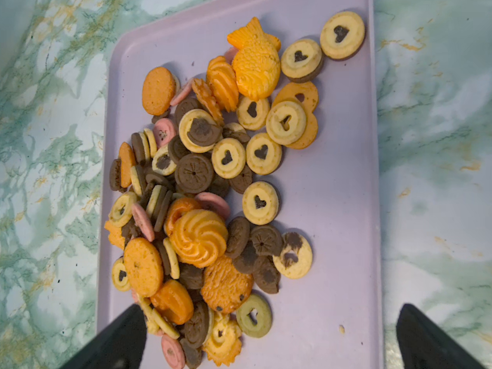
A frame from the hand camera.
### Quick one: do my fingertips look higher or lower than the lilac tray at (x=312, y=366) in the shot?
higher

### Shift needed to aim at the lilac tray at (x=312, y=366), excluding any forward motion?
33 mm to the right, then 105 mm down

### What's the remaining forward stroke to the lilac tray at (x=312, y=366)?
42 mm

